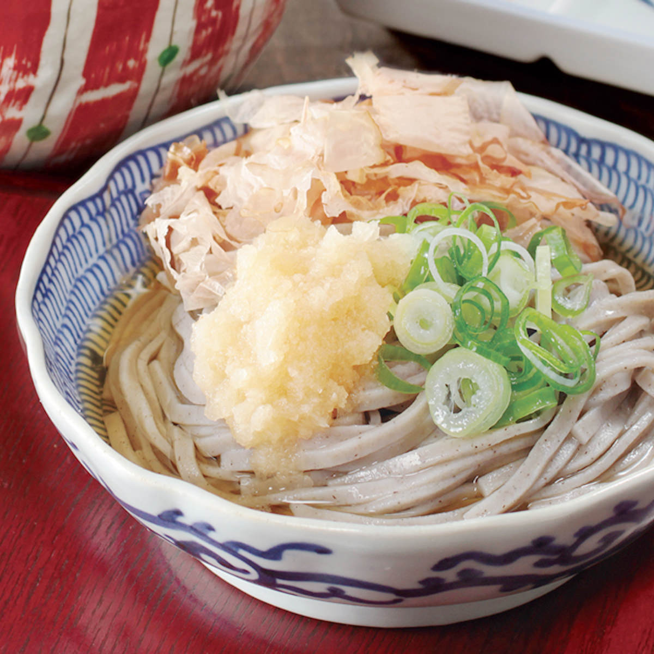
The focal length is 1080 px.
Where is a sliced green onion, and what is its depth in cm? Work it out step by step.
Pixel: (458, 395)
Edge pixels: (455, 347), (476, 434)
Apparent size = sqrt((476 - 455)**2 + (434 - 347)**2) = 89 px
Real size ~ 1.9 cm
Distance from the camera = focal length * real size / apparent size = 1080 * 1.9 / 89 = 23.1 cm
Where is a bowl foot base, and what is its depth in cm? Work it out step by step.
Pixel: (385, 612)
Edge pixels: (206, 565), (565, 581)
Apparent size = sqrt((565 - 206)**2 + (581 - 565)**2) = 359 px
Real size ~ 7.4 cm
Distance from the camera = focal length * real size / apparent size = 1080 * 7.4 / 359 = 22.3 cm
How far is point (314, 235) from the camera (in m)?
0.249
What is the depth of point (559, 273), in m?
0.263
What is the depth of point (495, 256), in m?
0.249
